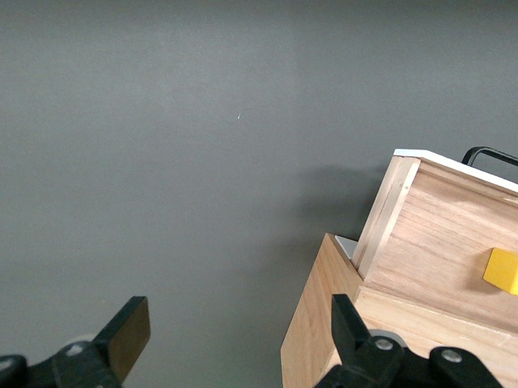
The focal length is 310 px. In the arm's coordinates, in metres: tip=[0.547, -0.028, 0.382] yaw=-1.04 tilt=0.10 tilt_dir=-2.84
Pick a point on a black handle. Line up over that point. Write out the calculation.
Black handle: at (468, 159)
Where the gripper would land: (260, 192)
Offset right in the image ≈ 0.266 m
Offset up in the image ≈ 0.062 m
Image right, in the arm's axes = (cos(yaw), sin(yaw)) = (cos(-1.04), sin(-1.04)) = (0.506, -0.862)
Image up, in the arm's axes = (-sin(yaw), cos(yaw)) = (0.862, 0.506)
Move = offset right * image right + offset up * image up = 0.266 * (0.506, -0.862) + 0.062 * (0.862, 0.506) = (0.188, -0.198) m
Target = tip + move = (0.547, -0.028) + (0.188, -0.198) = (0.735, -0.226) m
Length of the move = sqrt(0.188^2 + (-0.198)^2) = 0.273 m
Already lined up (within 0.02 m)? 0.273 >= 0.02, so no
